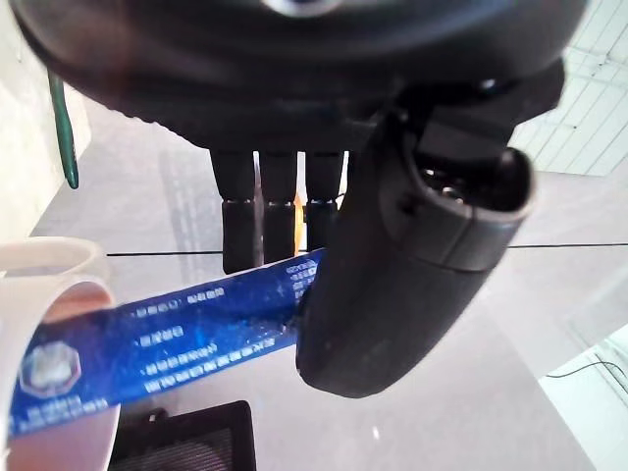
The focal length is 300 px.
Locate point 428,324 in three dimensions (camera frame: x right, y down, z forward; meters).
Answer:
(0.024, 0.017, 0.063)

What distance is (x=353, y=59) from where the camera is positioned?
4.3 centimetres

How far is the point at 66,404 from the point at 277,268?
7.2cm

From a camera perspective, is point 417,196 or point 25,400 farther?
point 25,400

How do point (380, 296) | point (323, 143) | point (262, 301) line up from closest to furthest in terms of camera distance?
point (380, 296)
point (323, 143)
point (262, 301)

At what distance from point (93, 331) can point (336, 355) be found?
0.07m

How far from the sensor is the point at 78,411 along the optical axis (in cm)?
8.1

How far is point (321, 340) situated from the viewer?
0.08 m

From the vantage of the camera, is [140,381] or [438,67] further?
[140,381]

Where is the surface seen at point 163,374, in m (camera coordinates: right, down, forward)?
(-0.047, 0.040, 0.091)

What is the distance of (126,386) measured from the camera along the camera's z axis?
3.37 inches

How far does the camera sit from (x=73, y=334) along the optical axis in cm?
8.4

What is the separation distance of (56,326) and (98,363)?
1.7cm

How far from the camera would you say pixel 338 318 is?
0.07 metres

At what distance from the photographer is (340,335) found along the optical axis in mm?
72

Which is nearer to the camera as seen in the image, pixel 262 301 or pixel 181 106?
pixel 181 106

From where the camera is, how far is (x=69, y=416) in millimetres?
79

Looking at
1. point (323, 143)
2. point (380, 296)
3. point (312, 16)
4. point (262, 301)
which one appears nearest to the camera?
point (312, 16)

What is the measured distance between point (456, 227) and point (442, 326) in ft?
0.09

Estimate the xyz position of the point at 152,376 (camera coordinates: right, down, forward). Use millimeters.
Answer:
(-50, 40, 89)

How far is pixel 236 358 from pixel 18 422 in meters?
0.06

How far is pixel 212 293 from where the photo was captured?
101 mm

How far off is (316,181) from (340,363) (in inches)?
3.26
